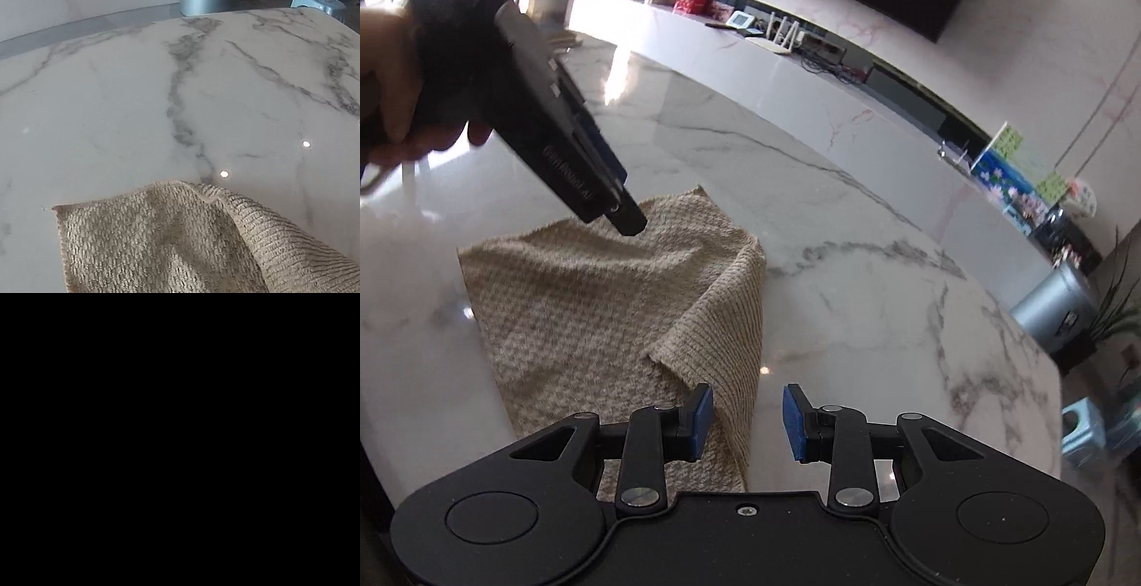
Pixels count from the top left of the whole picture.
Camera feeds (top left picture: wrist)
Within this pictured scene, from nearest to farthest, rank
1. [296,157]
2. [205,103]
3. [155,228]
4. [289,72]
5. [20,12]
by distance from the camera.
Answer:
[155,228] → [296,157] → [205,103] → [289,72] → [20,12]

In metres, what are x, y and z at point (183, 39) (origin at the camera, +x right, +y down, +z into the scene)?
(0.006, -0.133, 0.441)

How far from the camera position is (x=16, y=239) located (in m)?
0.22

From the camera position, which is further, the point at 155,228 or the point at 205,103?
the point at 205,103

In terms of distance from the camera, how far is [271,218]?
211 millimetres

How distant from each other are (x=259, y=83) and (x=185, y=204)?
18.8 cm

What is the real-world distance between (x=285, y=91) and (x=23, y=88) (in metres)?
0.27

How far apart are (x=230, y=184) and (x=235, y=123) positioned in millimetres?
75

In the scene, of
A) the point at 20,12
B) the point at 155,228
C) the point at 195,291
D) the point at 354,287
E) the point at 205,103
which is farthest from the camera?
the point at 20,12

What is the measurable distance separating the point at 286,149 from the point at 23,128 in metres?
0.23

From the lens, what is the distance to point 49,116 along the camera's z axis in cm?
31.7

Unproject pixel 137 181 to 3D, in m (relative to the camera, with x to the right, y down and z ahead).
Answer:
(-0.031, 0.026, 0.266)

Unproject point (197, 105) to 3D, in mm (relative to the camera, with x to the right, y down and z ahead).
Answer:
(17, -38, 340)

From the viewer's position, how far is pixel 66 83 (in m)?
0.35

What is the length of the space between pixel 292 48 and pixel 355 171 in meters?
0.22

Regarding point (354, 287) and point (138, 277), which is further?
point (138, 277)

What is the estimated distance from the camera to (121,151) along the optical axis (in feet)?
0.95

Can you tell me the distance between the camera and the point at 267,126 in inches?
12.95

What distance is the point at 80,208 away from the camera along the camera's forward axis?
243 millimetres

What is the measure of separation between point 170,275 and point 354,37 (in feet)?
1.67

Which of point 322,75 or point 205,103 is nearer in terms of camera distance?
point 205,103

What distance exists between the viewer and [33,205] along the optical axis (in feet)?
0.80

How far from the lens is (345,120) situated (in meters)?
0.35
